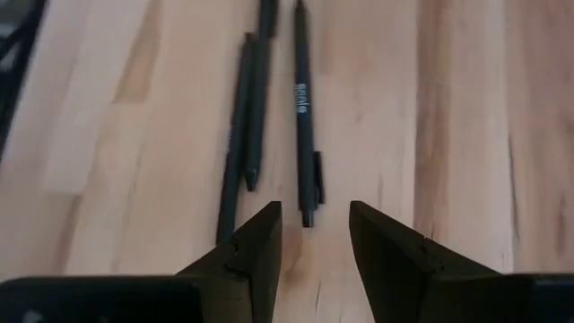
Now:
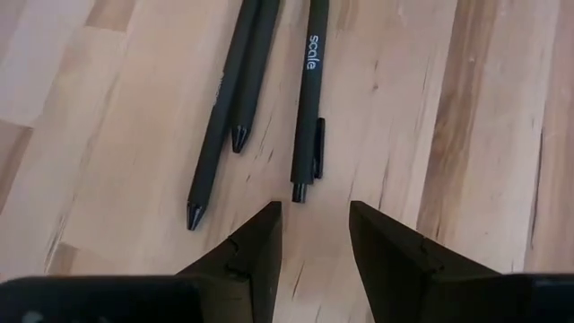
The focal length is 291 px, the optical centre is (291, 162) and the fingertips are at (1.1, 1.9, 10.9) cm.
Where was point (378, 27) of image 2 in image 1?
[353, 67]
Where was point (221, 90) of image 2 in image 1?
[231, 140]
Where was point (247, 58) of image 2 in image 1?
[248, 112]
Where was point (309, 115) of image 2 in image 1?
[306, 148]
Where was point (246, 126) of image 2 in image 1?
[255, 166]
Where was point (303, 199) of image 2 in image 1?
[311, 224]
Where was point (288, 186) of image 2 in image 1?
[297, 214]
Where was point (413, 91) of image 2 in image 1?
[392, 117]
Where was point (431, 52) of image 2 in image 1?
[402, 81]
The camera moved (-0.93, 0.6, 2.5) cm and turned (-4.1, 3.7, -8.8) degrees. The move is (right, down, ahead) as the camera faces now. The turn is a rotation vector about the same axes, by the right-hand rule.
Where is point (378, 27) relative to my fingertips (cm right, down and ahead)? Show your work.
Match in image 1: (353, 67)
Lens distortion: small
Corrected for the turn = (353, 67) rotated by (4.1, -3.7, 8.8) degrees = (350, 54)
Parallax in x = 350 - 378 = -28 px
Pixels from centre = 350 - 291 = 59 px
Depth = (focal length * move right - pixels from centre * move ahead) / parallax = (291 * (-0.93) - 59 * 2.5) / (-28) = (-270.63 - 147.5) / (-28) = -418.13 / (-28) = 14.9 cm
Right of the camera = (x - centre x) * depth / focal length = (378 - 291) * 14.9 / 291 = 4.5 cm
Down from the camera = (y - centre y) * depth / focal length = (27 - 162) * 14.9 / 291 = -6.9 cm
From the fingertips = (right, down, depth) - fingertips = (4.5, -6.9, 14.9) - (1.1, 1.9, 10.9) = (3.4, -8.8, 4.0) cm
Is that point where the fingertips would close? no
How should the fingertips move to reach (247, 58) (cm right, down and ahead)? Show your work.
Match in image 1: (248, 112)
Lens distortion: small
Corrected for the turn = (248, 112) rotated by (4.1, -3.7, 8.8) degrees = (238, 82)
Parallax in y = 82 - 58 = 24 px
Pixels from centre = 82 - 162 = -80 px
Depth = (focal length * move down - pixels from centre * move ahead) / parallax = (291 * 0.6 - (-80) * 2.5) / 24 = (174.6 - (-200)) / 24 = 374.6 / 24 = 15.6 cm
Right of the camera = (x - centre x) * depth / focal length = (247 - 291) * 15.6 / 291 = -2.4 cm
Down from the camera = (y - centre y) * depth / focal length = (58 - 162) * 15.6 / 291 = -5.6 cm
From the fingertips = (right, down, depth) - fingertips = (-2.4, -5.6, 15.6) - (1.1, 1.9, 10.9) = (-3.5, -7.5, 4.7) cm
Is that point where the fingertips would close? no
